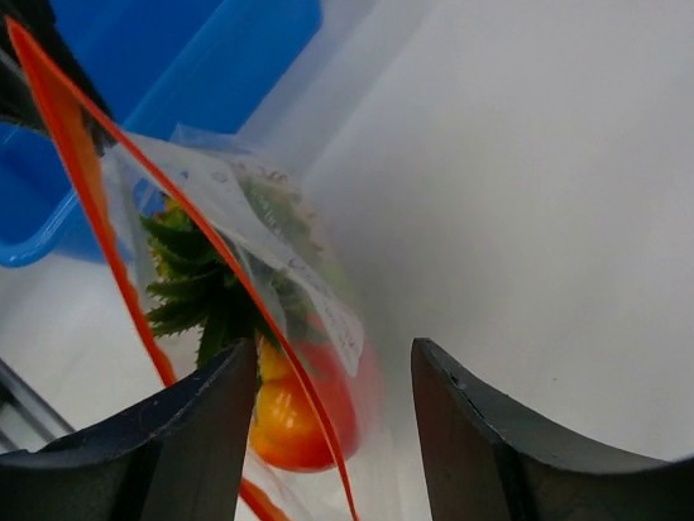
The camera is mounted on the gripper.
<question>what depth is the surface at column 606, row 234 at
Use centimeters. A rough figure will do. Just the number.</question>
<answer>39</answer>
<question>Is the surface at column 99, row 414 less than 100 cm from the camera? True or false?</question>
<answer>True</answer>
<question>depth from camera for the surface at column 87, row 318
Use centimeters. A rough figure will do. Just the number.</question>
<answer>47</answer>
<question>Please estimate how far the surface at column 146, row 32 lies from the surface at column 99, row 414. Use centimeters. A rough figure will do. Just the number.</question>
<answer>42</answer>
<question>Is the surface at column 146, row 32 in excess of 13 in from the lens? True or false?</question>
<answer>True</answer>
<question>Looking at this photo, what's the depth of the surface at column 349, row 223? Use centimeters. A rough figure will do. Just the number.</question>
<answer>44</answer>
